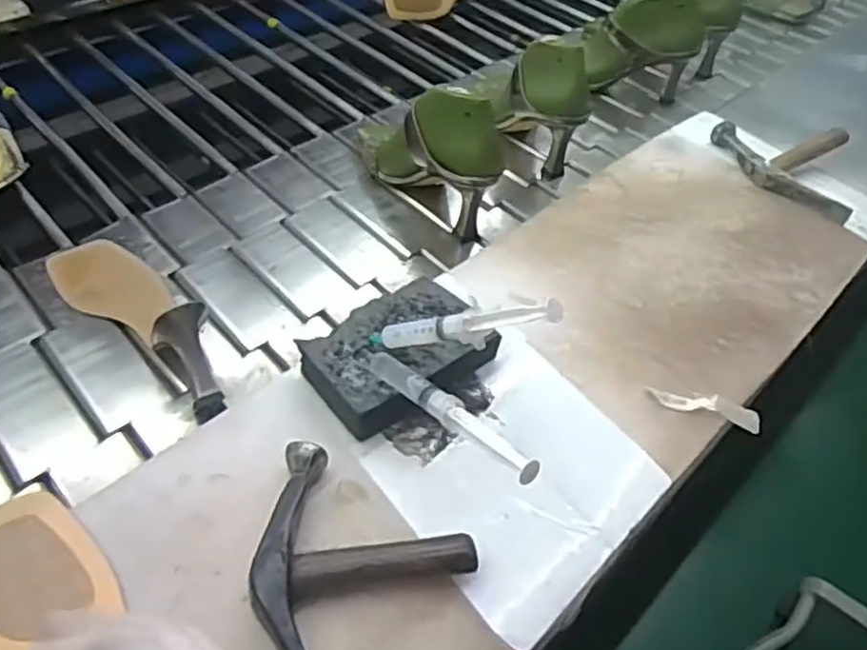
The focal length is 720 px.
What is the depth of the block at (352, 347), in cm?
54.3
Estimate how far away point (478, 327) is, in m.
0.462
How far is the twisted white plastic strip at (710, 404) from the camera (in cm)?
55.6
